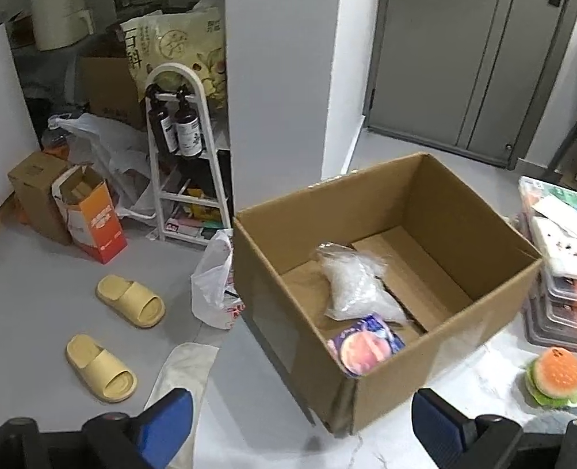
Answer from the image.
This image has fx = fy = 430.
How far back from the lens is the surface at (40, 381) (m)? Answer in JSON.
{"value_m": 1.001}
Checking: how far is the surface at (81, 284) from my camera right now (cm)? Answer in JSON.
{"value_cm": 124.3}
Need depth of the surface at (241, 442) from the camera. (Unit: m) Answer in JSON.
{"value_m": 0.286}
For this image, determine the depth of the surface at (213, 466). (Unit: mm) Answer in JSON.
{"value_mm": 271}
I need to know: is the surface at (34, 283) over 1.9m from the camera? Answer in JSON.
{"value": false}
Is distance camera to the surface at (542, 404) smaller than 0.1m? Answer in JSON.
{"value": false}
